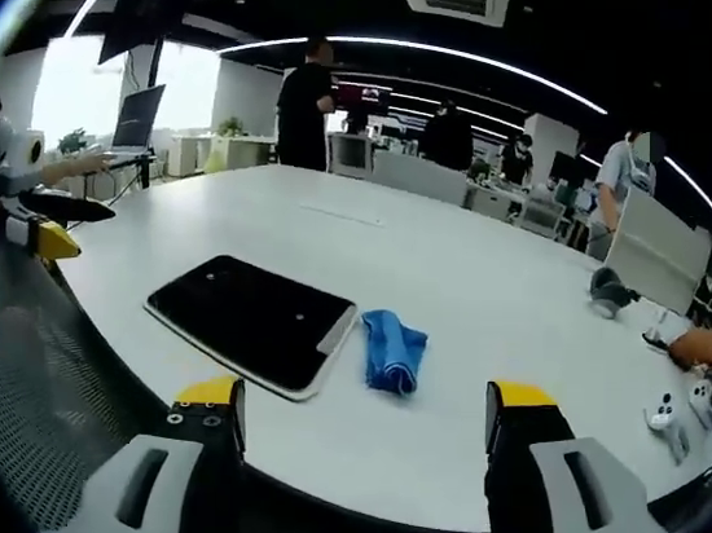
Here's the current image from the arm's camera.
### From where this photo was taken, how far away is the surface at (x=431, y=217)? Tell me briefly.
I'd estimate 842 mm.

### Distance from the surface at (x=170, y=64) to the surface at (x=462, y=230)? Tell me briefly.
I get 5483 mm.

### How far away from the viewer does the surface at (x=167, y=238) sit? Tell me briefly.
Estimated at 404 mm.

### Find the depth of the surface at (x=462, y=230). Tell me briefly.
Approximately 780 mm.

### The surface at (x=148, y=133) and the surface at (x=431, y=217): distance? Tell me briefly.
It's about 995 mm.

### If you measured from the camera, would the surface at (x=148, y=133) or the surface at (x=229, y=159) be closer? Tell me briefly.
The closer one is the surface at (x=148, y=133).

